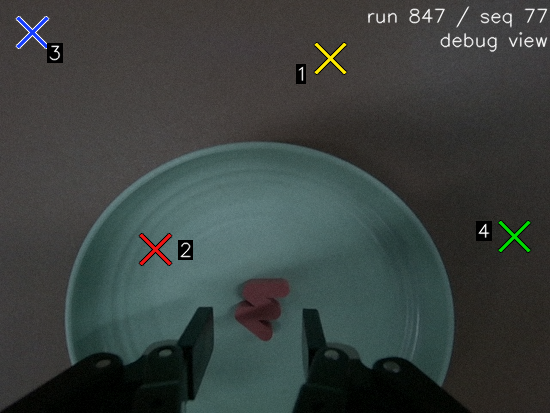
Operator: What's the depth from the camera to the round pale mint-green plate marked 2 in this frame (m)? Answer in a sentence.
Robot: The distance from the camera to the round pale mint-green plate marked 2 comes out to 0.186 m.
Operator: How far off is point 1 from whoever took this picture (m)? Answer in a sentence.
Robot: Looking through the camera, point 1 is about 0.173 m away.
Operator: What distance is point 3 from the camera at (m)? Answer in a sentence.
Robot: Point 3 appears at a camera distance of 0.171 m.
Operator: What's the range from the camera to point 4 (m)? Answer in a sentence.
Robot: Seen from the camera, point 4 lies at a depth of 0.189 m.
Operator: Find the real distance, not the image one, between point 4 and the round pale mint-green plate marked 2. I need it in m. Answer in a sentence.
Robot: The estimated distance from the round pale mint-green plate marked 2 to point 4 is 0.204 m.
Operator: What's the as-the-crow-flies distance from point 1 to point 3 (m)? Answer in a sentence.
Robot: The actual distance between point 1 and point 3 is close to 0.155 m.
